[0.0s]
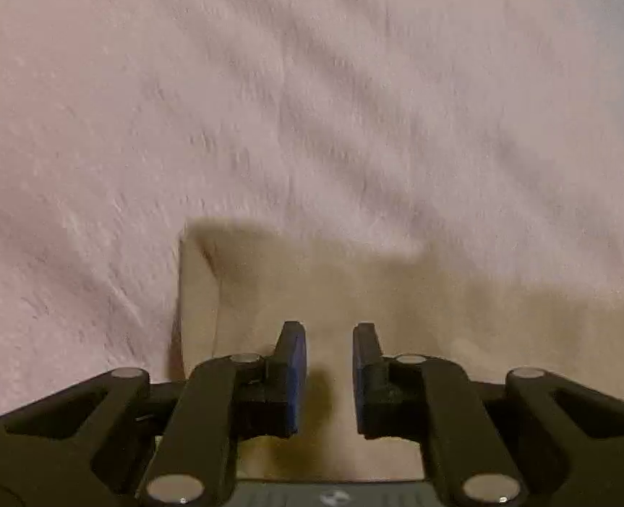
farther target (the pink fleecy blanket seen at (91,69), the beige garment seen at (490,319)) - The beige garment.
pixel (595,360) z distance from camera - 0.26 meters.
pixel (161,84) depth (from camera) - 0.20 meters.
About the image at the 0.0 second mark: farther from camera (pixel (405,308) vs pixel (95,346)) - Pixel (405,308).
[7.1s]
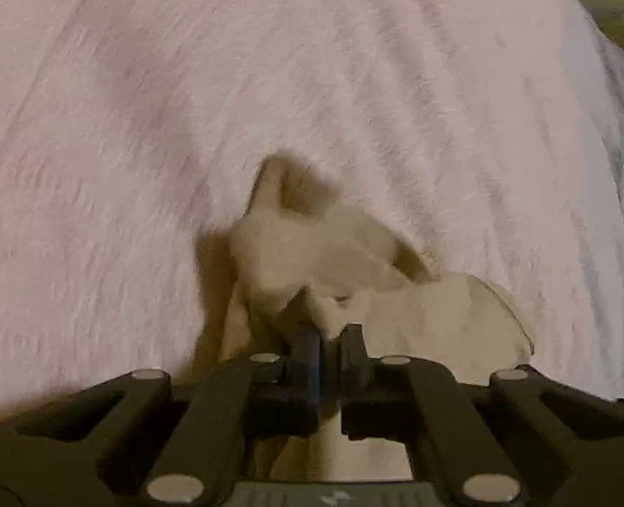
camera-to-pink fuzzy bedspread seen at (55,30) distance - 0.13 meters.
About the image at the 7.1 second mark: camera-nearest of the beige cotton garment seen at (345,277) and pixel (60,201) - Pixel (60,201).
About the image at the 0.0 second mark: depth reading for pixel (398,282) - 0.22 meters.
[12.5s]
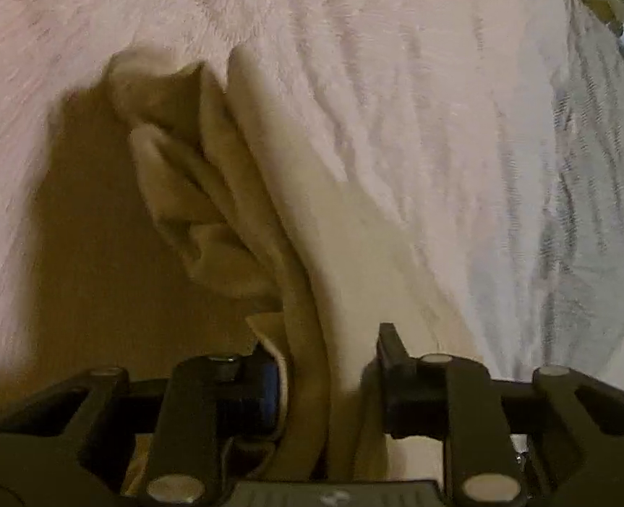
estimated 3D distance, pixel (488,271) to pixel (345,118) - 0.32 meters.
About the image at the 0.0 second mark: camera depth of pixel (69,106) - 0.18 meters.
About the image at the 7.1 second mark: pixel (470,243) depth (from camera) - 0.28 meters.
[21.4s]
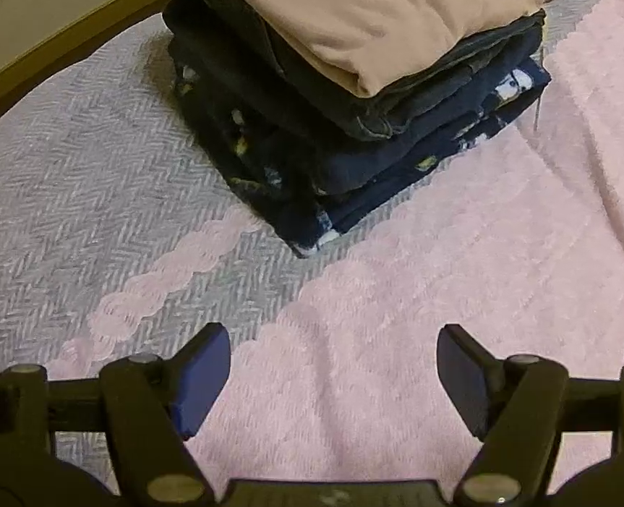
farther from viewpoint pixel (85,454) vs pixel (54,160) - Pixel (54,160).
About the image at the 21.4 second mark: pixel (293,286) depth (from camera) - 0.42 meters.
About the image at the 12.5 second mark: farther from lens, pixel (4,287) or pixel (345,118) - Pixel (345,118).
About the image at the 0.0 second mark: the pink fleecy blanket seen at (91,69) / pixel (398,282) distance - 0.15 meters.
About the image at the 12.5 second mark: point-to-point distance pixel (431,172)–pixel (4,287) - 0.37 meters.
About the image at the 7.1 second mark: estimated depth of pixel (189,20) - 0.17 meters.
